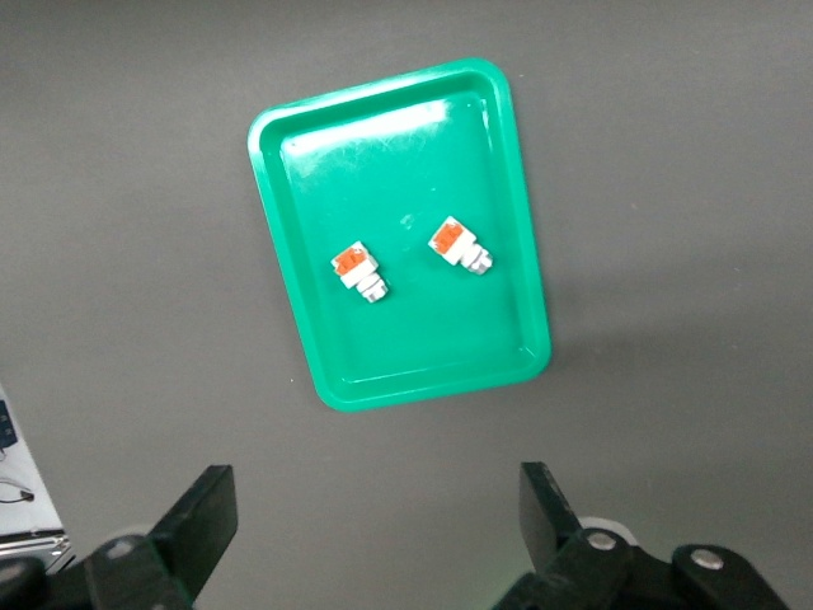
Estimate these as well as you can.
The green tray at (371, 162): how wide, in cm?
26.2 cm

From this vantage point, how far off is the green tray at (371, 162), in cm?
51.6 cm

